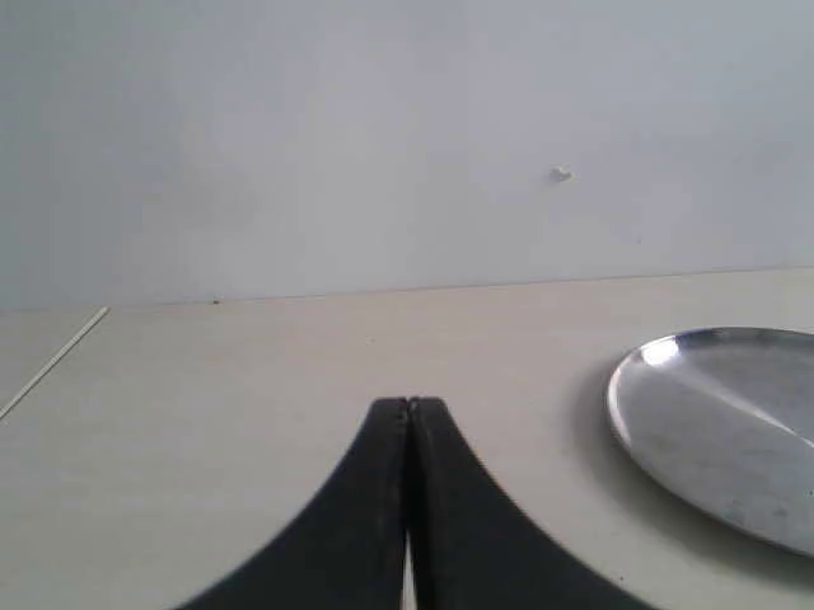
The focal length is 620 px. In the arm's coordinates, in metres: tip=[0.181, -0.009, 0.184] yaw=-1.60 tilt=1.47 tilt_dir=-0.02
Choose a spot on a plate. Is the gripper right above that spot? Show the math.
Plate: at (725, 426)
Spot straight below the gripper: below the image
Error right in the image ~ 0.212 m
Error up in the image ~ 0.263 m
Image right, in the arm's axes = (cos(yaw), sin(yaw)) = (cos(-1.60), sin(-1.60)) = (-0.029, -1.000)
Image up, in the arm's axes = (-sin(yaw), cos(yaw)) = (1.000, -0.029)
Move = error right * image right + error up * image up = 0.212 * (-0.029, -1.000) + 0.263 * (1.000, -0.029) = (0.257, -0.220) m
Target = tip + move = (0.181, -0.009) + (0.257, -0.220) = (0.438, -0.229) m
Distance to move = sqrt(0.257**2 + (-0.220)**2) = 0.338 m
Lined up (within 0.02 m)? 0.338 >= 0.02, so no
